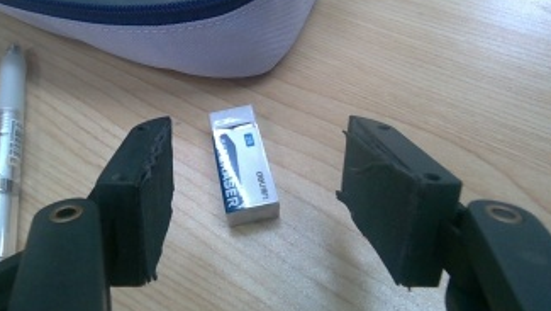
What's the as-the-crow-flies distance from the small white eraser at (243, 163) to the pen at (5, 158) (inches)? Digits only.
3.7
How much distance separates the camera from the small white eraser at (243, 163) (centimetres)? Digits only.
12.8
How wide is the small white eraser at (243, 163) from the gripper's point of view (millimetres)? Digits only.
17
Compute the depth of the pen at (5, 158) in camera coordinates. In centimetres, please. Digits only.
14.4
